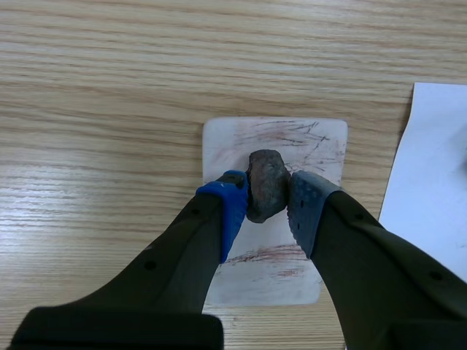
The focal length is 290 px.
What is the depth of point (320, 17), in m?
0.110
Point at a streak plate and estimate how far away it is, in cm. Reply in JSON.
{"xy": [226, 145], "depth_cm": 12.1}
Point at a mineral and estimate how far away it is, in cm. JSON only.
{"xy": [267, 184], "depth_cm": 13.3}
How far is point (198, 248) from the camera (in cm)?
9.2
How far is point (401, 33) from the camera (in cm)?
11.4
